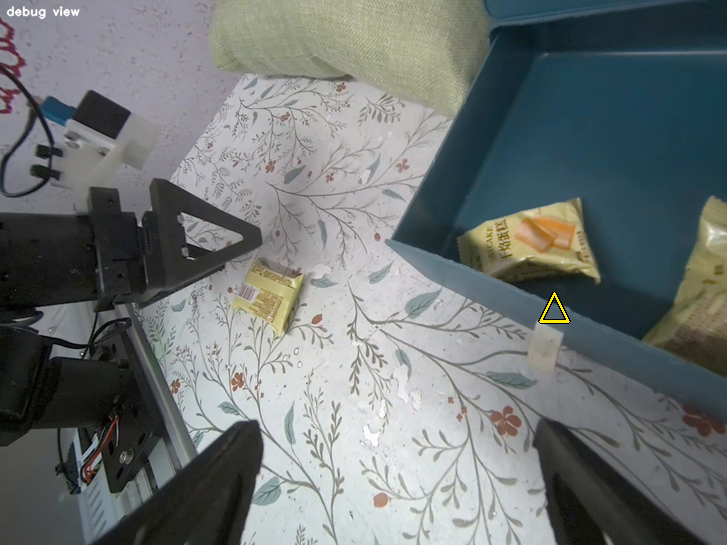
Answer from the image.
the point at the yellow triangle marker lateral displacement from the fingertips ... right 63 millimetres
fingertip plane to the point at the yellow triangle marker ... 42 millimetres
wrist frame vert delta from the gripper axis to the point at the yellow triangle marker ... up 19 millimetres
